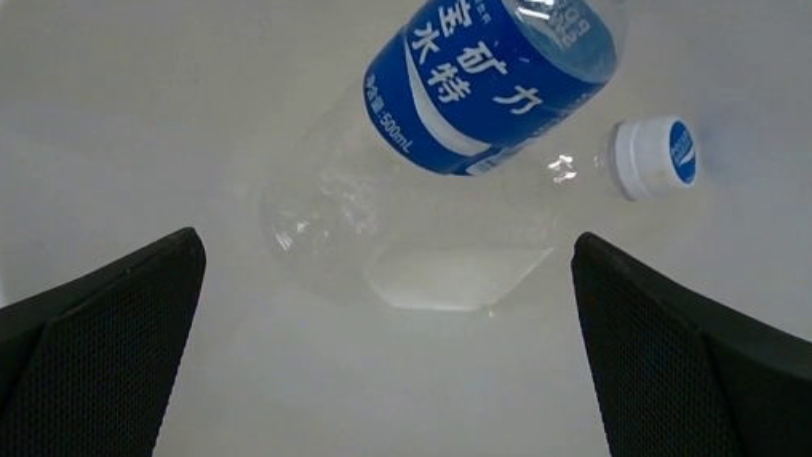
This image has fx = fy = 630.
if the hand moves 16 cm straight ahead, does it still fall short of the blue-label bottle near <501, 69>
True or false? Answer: false
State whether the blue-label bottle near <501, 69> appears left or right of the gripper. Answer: right
